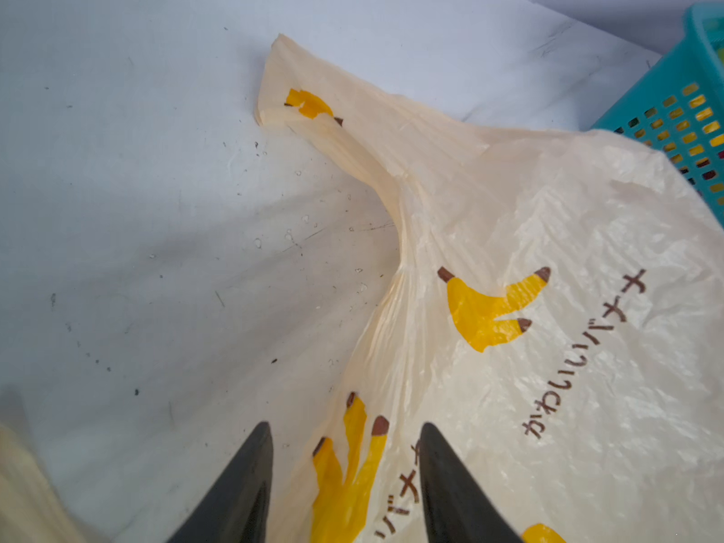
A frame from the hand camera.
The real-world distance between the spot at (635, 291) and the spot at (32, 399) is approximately 274 millimetres.
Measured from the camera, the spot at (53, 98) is 151 millimetres away.
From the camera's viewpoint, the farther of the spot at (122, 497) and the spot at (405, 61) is the spot at (405, 61).
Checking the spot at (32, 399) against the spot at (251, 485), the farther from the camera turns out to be the spot at (32, 399).
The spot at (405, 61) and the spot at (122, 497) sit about 316 millimetres from each other.
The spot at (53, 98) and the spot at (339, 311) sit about 185 millimetres from each other.
